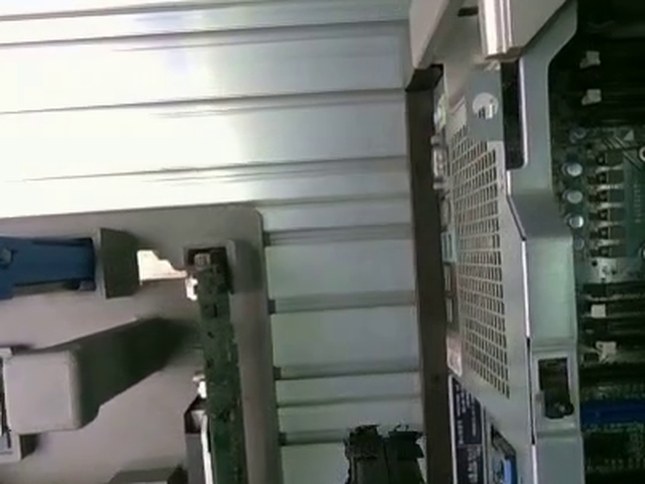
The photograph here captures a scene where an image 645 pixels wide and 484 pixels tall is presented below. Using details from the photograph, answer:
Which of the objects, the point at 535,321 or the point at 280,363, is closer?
the point at 535,321

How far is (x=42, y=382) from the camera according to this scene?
8.91 inches

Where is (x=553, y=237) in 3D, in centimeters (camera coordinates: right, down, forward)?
(7.4, -0.1, 20.0)

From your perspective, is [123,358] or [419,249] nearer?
[123,358]

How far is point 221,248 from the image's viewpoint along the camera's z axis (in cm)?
32.8

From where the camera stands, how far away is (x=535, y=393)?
0.656 ft

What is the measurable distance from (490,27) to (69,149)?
0.864 ft

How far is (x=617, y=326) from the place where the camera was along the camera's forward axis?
1.124 feet

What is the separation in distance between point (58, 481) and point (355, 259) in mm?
217

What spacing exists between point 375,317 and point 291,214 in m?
0.08

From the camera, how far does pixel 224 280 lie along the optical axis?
323 mm

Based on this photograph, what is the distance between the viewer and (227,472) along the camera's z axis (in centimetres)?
30.4

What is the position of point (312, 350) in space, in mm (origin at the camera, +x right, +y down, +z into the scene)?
(-6, 64, 369)

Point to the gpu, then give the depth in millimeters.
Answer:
[217, 369], 300 millimeters

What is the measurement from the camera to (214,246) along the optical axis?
1.080 feet

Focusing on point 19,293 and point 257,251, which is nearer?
point 19,293

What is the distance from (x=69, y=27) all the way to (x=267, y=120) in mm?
128

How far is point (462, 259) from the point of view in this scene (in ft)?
0.99
